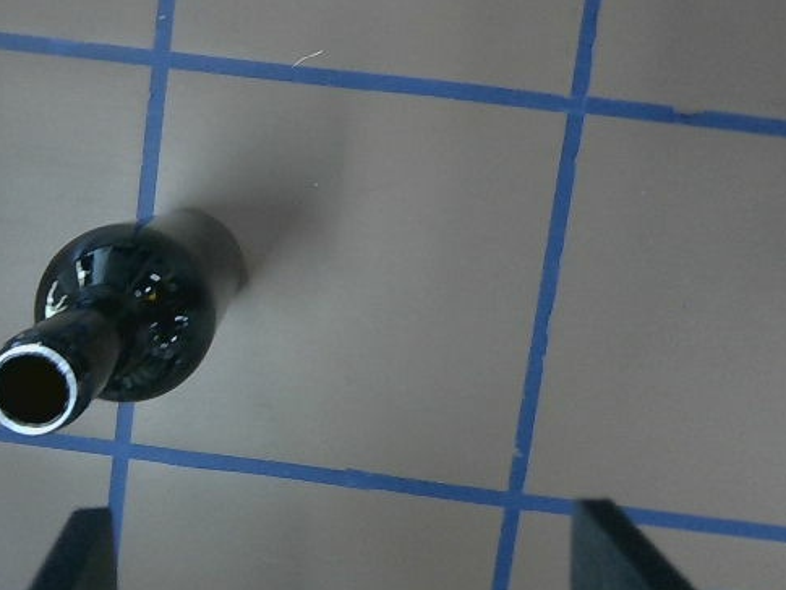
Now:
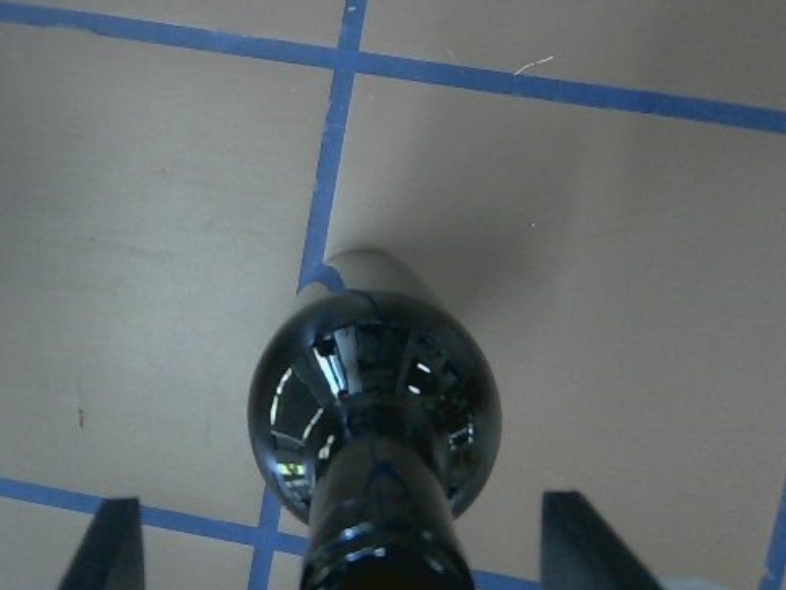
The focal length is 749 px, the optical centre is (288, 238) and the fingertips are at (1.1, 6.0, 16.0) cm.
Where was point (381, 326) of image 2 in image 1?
[132, 249]
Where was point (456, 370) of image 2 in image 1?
[179, 282]
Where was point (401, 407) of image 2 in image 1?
[125, 298]
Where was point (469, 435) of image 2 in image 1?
[183, 322]
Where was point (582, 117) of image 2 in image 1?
[348, 97]
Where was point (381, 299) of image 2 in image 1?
[142, 232]
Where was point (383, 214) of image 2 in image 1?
[197, 181]
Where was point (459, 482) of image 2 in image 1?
[176, 351]
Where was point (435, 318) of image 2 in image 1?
[172, 246]
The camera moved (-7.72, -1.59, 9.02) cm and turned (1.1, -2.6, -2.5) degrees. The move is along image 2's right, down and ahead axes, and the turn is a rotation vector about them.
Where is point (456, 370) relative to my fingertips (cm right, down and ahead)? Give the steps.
Match in image 1: (179, 282)
Lens distortion: small
Corrected for the turn = (179, 282) rotated by (-1.1, 2.6, 2.5) degrees = (211, 292)
Shift in x = 211 - 456 = -245 px
Pixels from centre = 211 - 288 = -77 px
Depth = (focal length * move right - pixels from centre * move ahead) / shift = (749 * (-7.72) - (-77) * 9.02) / (-245) = (-5782.28 - (-694.54)) / (-245) = -5087.74 / (-245) = 20.8 cm
Right of the camera = (x - centre x) * depth / focal length = (456 - 288) * 20.8 / 749 = 4.7 cm
Down from the camera = (y - centre y) * depth / focal length = (370 - 238) * 20.8 / 749 = 3.7 cm
From the fingertips = (right, down, depth) - fingertips = (4.7, 3.7, 20.8) - (1.1, 6.0, 16.0) = (3.6, -2.3, 4.8) cm
Between the fingers? no
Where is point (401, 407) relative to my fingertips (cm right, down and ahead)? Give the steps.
Match in image 1: (125, 298)
Lens distortion: small
Corrected for the turn = (125, 298) rotated by (-1.1, 2.6, 2.5) degrees = (157, 306)
Shift in x = 157 - 401 = -244 px
Pixels from centre = 157 - 288 = -131 px
Depth = (focal length * move right - pixels from centre * move ahead) / shift = (749 * (-7.72) - (-131) * 9.02) / (-244) = (-5782.28 - (-1181.62)) / (-244) = -4600.66 / (-244) = 18.9 cm
Right of the camera = (x - centre x) * depth / focal length = (401 - 288) * 18.9 / 749 = 2.9 cm
Down from the camera = (y - centre y) * depth / focal length = (407 - 238) * 18.9 / 749 = 4.3 cm
From the fingertips = (right, down, depth) - fingertips = (2.9, 4.3, 18.9) - (1.1, 6.0, 16.0) = (1.8, -1.7, 2.9) cm
Between the fingers? no
